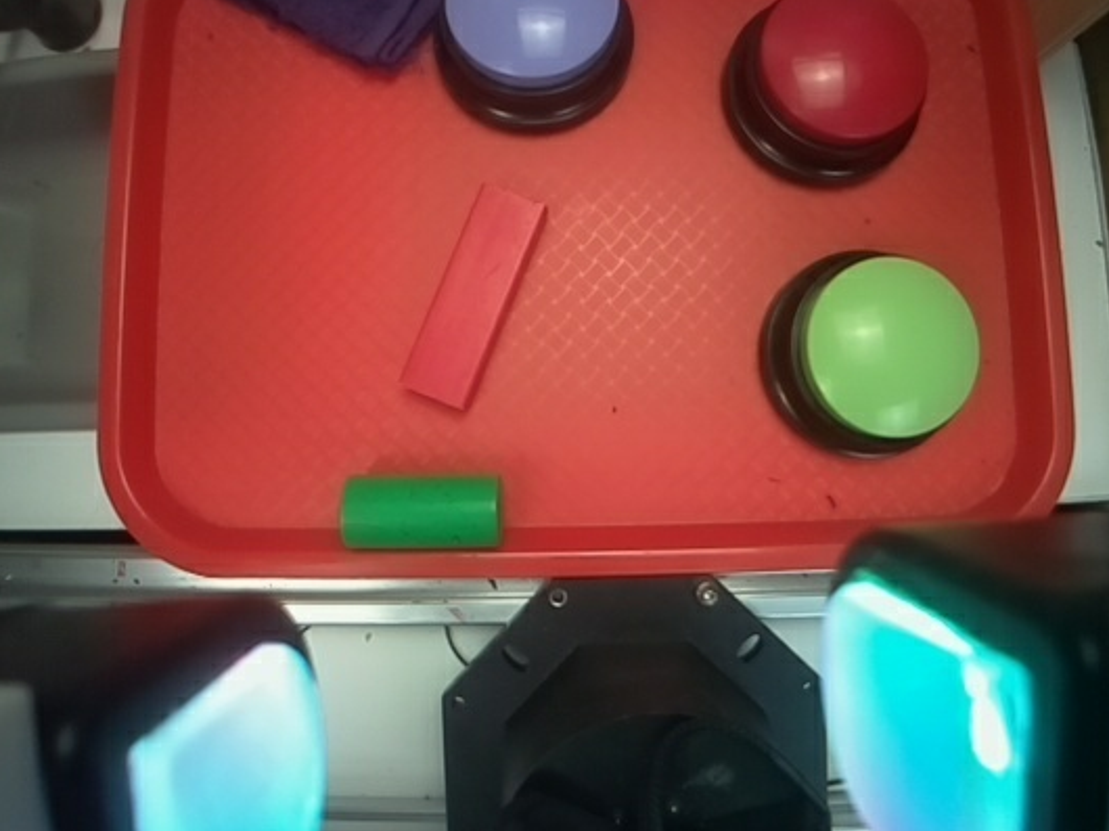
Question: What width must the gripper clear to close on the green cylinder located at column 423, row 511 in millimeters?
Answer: 27 millimeters.

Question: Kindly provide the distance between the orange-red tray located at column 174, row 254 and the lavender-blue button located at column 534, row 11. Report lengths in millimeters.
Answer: 181 millimeters.

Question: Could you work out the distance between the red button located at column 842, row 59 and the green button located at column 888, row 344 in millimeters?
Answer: 113 millimeters.

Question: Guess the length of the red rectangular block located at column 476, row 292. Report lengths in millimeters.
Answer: 89 millimeters.

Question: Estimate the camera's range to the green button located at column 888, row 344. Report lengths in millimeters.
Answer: 257 millimeters.

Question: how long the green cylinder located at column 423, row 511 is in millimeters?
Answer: 60 millimeters.

